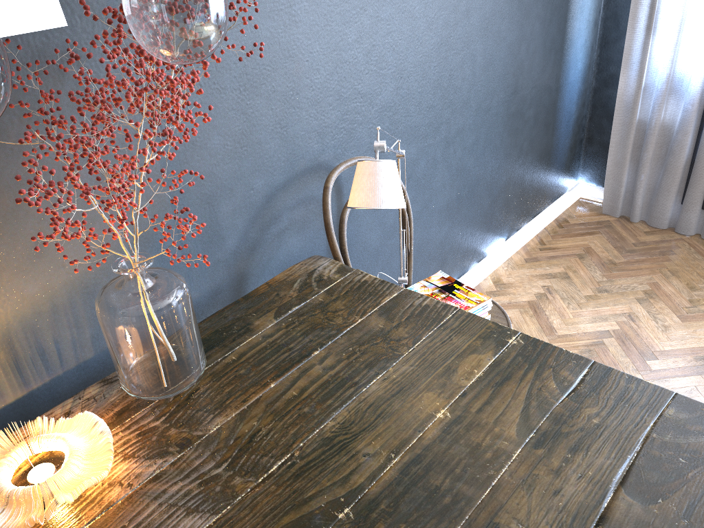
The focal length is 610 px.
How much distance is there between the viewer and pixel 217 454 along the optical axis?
1.12 m

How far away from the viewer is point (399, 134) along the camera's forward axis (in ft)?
6.88

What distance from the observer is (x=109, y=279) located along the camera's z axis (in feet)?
4.62

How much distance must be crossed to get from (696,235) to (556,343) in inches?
48.9

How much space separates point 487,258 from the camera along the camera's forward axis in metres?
2.90

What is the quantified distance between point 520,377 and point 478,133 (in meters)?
1.50

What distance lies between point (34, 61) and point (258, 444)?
832 mm

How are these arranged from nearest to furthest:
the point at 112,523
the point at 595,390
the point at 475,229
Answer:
the point at 112,523 → the point at 595,390 → the point at 475,229

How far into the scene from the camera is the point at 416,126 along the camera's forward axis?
2.16 m

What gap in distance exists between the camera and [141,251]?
1450mm

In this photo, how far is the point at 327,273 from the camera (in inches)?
64.4

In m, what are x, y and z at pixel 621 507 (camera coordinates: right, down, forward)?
(0.43, 0.37, 0.97)

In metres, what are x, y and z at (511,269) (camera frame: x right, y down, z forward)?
(0.77, -0.02, 2.95)

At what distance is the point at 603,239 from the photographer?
314 centimetres

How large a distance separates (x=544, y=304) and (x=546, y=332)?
0.20 m

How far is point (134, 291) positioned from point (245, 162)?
0.58 m

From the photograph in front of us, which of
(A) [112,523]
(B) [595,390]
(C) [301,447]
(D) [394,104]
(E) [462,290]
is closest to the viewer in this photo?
(A) [112,523]

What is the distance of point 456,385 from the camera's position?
1.23m

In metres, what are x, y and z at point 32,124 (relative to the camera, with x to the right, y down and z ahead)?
(-0.62, -0.29, 1.18)

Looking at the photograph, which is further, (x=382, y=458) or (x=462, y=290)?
(x=462, y=290)

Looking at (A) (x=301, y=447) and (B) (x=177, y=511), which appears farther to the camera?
(A) (x=301, y=447)

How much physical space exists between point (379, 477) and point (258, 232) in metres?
0.88

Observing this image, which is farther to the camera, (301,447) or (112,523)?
(301,447)
